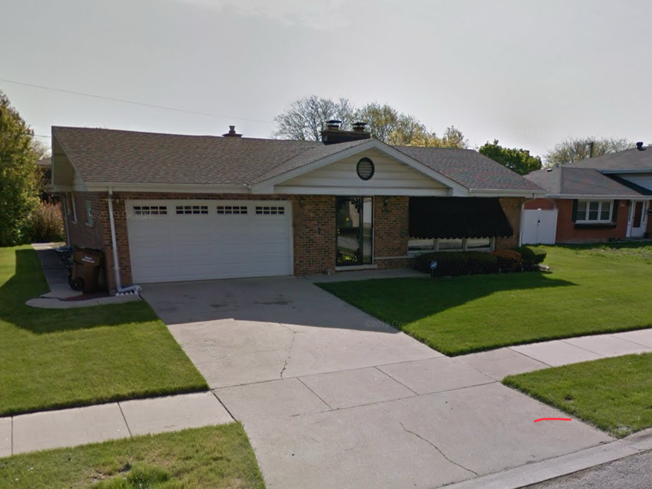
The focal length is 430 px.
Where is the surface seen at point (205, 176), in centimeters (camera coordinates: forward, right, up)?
(1145, -316, 179)

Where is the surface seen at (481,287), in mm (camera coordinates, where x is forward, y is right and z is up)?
(11669, 4194, -1164)

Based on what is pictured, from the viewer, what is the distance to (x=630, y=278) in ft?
44.2

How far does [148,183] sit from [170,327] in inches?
158

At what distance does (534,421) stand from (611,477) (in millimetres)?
997

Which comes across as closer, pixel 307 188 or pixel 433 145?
pixel 307 188

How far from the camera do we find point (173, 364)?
6226 millimetres

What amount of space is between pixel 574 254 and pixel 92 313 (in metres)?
19.1

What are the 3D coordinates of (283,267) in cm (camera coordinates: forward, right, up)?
(1279, -125, -67)

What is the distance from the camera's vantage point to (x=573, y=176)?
25508 millimetres

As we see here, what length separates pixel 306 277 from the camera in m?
12.7

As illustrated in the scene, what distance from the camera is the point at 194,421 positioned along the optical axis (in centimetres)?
476

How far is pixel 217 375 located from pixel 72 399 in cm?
172

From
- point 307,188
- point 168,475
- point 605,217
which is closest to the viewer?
point 168,475

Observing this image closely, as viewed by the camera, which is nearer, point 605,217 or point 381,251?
point 381,251

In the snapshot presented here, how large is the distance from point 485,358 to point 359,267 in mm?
7056

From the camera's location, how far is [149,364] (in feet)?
20.3

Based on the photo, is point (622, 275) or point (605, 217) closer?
point (622, 275)

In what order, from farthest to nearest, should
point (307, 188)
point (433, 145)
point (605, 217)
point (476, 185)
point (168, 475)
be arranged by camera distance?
1. point (433, 145)
2. point (605, 217)
3. point (476, 185)
4. point (307, 188)
5. point (168, 475)

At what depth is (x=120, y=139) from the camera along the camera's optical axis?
13.2 m

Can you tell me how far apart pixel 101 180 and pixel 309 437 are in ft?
26.3

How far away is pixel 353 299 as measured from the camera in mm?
10111

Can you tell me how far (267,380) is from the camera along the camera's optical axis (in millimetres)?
5911
